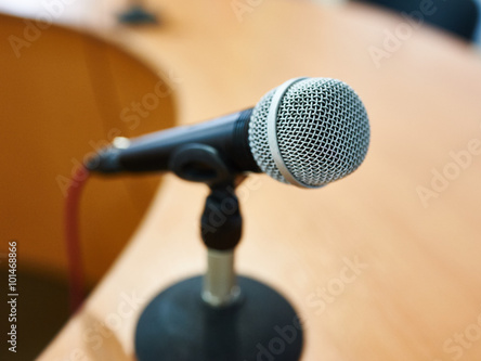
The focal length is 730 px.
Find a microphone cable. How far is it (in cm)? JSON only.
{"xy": [75, 237], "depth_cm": 56.3}
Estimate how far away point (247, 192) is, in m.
0.594
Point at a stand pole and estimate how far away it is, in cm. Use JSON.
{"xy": [220, 279], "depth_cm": 43.7}
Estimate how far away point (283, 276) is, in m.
0.505
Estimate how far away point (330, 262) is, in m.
0.522
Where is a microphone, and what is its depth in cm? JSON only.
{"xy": [265, 137], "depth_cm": 36.8}
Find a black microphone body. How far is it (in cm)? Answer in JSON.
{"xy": [176, 139], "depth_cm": 41.4}
